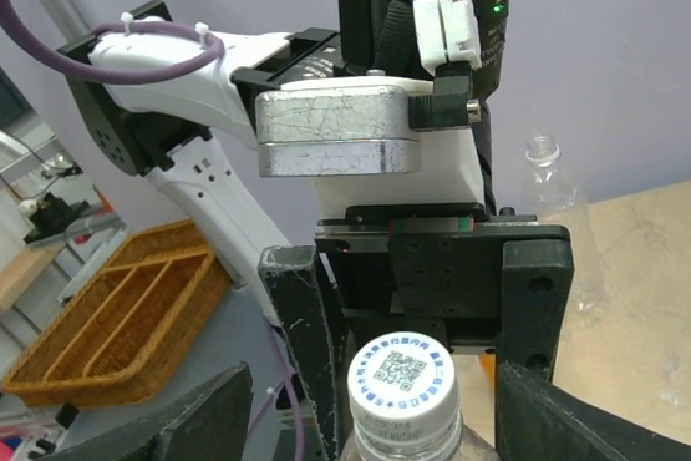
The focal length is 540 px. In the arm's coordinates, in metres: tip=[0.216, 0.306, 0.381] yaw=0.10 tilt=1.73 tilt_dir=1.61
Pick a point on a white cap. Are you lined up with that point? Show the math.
White cap: pixel (404, 388)
Spot straight below the gripper: (373, 375)
Error right in the image ≈ 0.009 m
Error up in the image ≈ -0.009 m
Image right, in the arm's axes = (cos(yaw), sin(yaw)) = (cos(0.10), sin(0.10)) = (0.995, 0.100)
Image up, in the arm's axes = (-sin(yaw), cos(yaw)) = (-0.100, 0.995)
Move = error right * image right + error up * image up = 0.009 * (0.995, 0.100) + (-0.009) * (-0.100, 0.995) = (0.010, -0.008) m
New position = tip + move = (0.216, 0.306) + (0.010, -0.008) = (0.226, 0.298) m
Length of the move = sqrt(0.010^2 + (-0.008)^2) = 0.013 m
Lined up (within 0.02 m)? 0.013 < 0.02, so yes
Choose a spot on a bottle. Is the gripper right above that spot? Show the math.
Bottle: pixel (557, 201)
Spot straight below the gripper: (373, 375)
Error right in the image ≈ 0.119 m
Error up in the image ≈ 0.363 m
Image right, in the arm's axes = (cos(yaw), sin(yaw)) = (cos(0.10), sin(0.10)) = (0.995, 0.100)
Image up, in the arm's axes = (-sin(yaw), cos(yaw)) = (-0.100, 0.995)
Move = error right * image right + error up * image up = 0.119 * (0.995, 0.100) + 0.363 * (-0.100, 0.995) = (0.082, 0.373) m
New position = tip + move = (0.216, 0.306) + (0.082, 0.373) = (0.298, 0.679) m
Length of the move = sqrt(0.082^2 + 0.373^2) = 0.382 m
Lined up (within 0.02 m)? 0.382 >= 0.02, so no
